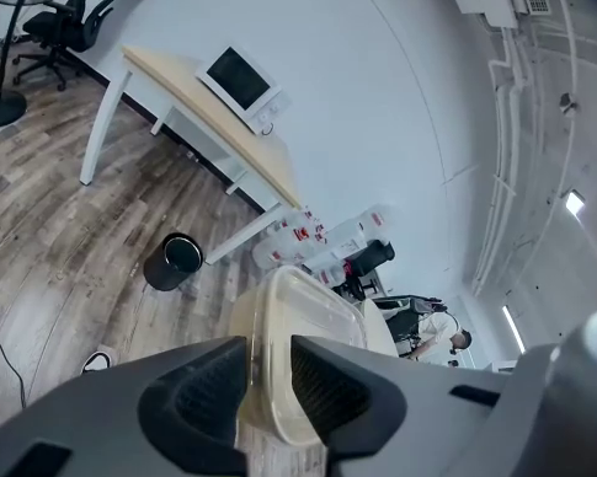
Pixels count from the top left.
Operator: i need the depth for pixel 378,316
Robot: 133.6 cm
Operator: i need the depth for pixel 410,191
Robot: 237.3 cm
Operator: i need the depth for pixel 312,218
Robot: 224.0 cm
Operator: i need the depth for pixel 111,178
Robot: 84.2 cm
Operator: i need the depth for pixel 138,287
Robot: 75.7 cm
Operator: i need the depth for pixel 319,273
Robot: 258.8 cm
